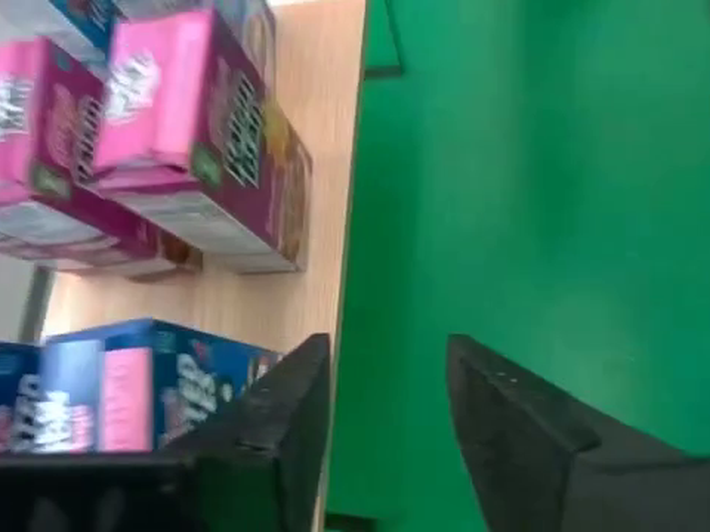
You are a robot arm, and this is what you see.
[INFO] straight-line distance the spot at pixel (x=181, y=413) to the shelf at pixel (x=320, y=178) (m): 0.17
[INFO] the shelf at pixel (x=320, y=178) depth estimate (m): 0.28
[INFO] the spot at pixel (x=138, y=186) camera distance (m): 0.16
